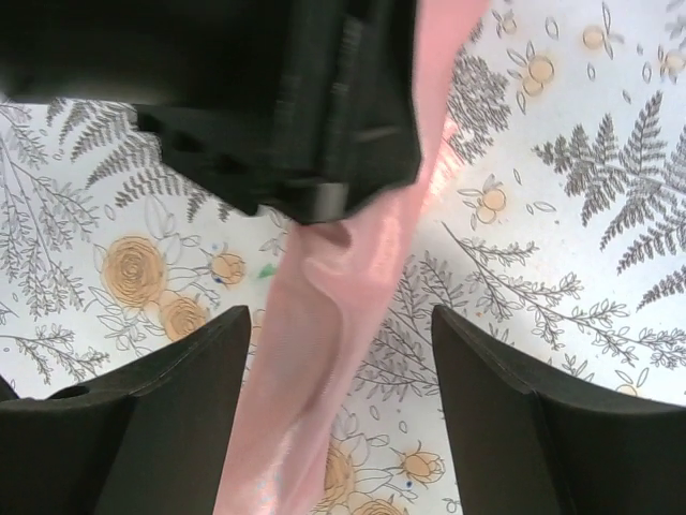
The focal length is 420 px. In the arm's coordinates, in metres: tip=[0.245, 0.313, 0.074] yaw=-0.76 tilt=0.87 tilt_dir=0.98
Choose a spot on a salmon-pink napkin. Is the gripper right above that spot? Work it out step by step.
Salmon-pink napkin: pixel (334, 283)
Spot straight below the gripper: (349, 309)
Offset right in the image ≈ -0.005 m
Offset up in the image ≈ 0.010 m
Image right, in the arm's axes = (cos(yaw), sin(yaw)) = (cos(-0.76), sin(-0.76)) = (0.725, -0.689)
Image up, in the arm's axes = (-sin(yaw), cos(yaw)) = (0.689, 0.725)
Move = offset right * image right + offset up * image up = -0.005 * (0.725, -0.689) + 0.010 * (0.689, 0.725) = (0.003, 0.011) m
Goal = tip + move = (0.245, 0.313) + (0.003, 0.011) = (0.248, 0.324) m
Length of the move = sqrt(0.003^2 + 0.011^2) = 0.011 m
Lined up (within 0.02 m)? 0.011 < 0.02, so yes
